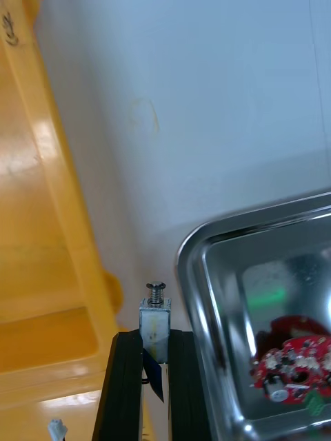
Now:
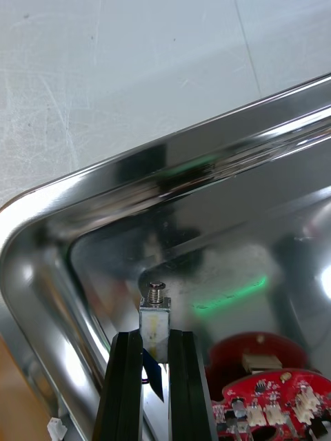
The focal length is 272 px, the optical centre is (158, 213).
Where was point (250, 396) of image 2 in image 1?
[299, 349]
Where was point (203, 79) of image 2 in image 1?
[299, 165]
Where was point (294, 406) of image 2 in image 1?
[323, 360]
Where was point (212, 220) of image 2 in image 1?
[290, 243]
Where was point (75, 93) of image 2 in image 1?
[228, 165]
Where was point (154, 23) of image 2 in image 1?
[278, 134]
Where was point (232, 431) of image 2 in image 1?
[283, 371]
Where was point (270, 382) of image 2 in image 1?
[312, 342]
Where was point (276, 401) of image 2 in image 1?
[313, 355]
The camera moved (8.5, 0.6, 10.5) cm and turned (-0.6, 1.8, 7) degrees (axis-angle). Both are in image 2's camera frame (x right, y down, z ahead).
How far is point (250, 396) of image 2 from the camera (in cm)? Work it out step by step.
In image 1: (299, 349)
Lens distortion: small
Corrected for the turn = (299, 349) rotated by (0.6, -1.8, -7) degrees = (303, 326)
Disparity in y = 326 - 396 = -70 px
Pixels from centre = 326 - 213 = 113 px
Depth = (focal length × move down - pixels from centre × move ahead) / disparity = (272 × 0.6 - 113 × 10.5) / (-70) = (163.2 - 1186.5) / (-70) = -1023.3 / (-70) = 14.6 cm
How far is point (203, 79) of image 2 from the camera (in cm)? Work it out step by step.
In image 1: (299, 165)
Lens distortion: small
Corrected for the turn = (299, 165) rotated by (0.6, -1.8, -7) degrees = (282, 147)
Disparity in x = 282 - 203 = 79 px
Pixels from centre = 282 - 158 = 124 px
Depth = (focal length × move right - pixels from centre × move ahead) / disparity = (272 × 8.5 - 124 × 10.5) / 79 = (2312 - 1302) / 79 = 1010 / 79 = 12.8 cm
